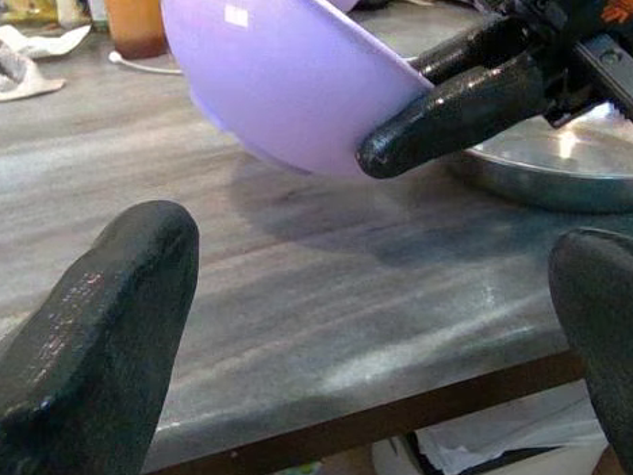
What distance is the lilac bowl at (279, 69) from the camera at? Roughly is fine. Use a full sentence. Answer: The lilac bowl at (279, 69) is at a depth of 18 cm.
How far is the spot at (626, 338) from me, looking through this camera? Roughly is fine. Use a full sentence. Answer: The image puts the spot at (626, 338) at a depth of 8 cm.
Where along the depth axis is the spot at (226, 213), counting from the camera? Roughly is fine. Use a full sentence. Answer: The spot at (226, 213) appears at a camera distance of 26 cm.
What is the depth value of the spot at (85, 50)? Roughly is fine. Use a full sentence. Answer: Measured from the camera, the spot at (85, 50) is 53 cm away.
What's the distance from my viewpoint to the spot at (100, 332)? Roughly is fine. Use a full sentence. Answer: Relative to the camera, the spot at (100, 332) sits at a depth of 6 cm.
